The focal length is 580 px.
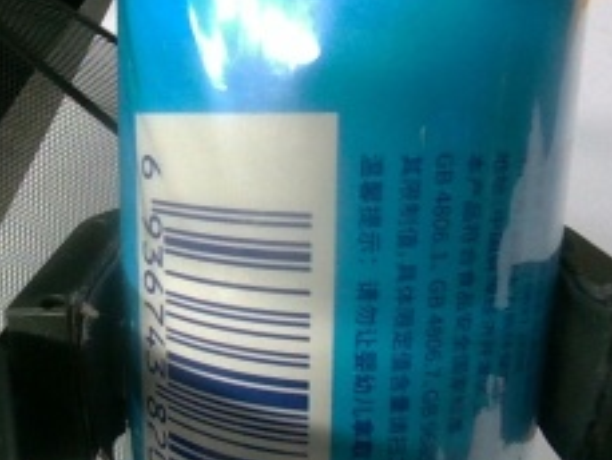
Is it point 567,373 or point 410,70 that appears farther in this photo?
point 567,373

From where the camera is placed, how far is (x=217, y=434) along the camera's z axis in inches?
2.47

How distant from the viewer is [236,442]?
62 millimetres

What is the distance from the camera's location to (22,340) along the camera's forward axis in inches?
2.60

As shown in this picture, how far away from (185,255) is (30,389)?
2.7cm

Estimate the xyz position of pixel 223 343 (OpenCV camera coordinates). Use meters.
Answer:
(-0.009, 0.012, 0.061)

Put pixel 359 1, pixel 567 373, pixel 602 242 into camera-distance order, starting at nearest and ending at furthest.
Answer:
pixel 359 1 < pixel 567 373 < pixel 602 242

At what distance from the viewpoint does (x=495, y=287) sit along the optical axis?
6.4cm

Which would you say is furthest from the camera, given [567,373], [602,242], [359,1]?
[602,242]

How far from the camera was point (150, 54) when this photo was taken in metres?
0.060

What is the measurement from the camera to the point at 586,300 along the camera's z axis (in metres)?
0.075

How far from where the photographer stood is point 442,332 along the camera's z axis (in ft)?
0.203

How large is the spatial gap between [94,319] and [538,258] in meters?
0.053

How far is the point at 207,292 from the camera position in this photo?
0.198 ft

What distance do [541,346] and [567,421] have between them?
0.040 feet

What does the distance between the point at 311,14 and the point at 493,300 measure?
0.035 m

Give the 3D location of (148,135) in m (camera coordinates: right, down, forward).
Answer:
(-0.017, -0.010, 0.061)

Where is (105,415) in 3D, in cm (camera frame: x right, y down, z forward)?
(-2.5, 2.3, 7.2)

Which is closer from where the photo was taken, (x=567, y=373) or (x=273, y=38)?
(x=273, y=38)

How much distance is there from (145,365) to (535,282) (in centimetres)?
4.7

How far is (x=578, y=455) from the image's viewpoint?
0.077 meters

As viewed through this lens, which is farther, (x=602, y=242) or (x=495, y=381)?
(x=602, y=242)

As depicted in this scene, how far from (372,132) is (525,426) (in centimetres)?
4.4
